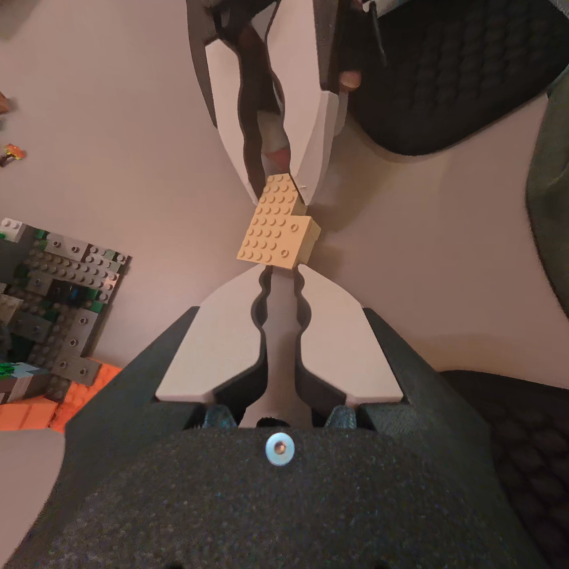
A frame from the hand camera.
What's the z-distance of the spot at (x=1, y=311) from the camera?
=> 18.1 centimeters
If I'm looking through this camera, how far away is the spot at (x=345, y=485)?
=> 4.4 centimeters
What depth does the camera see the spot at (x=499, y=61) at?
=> 18.4 centimeters
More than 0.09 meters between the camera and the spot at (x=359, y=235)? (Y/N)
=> Y
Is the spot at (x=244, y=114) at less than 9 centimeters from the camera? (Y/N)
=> N
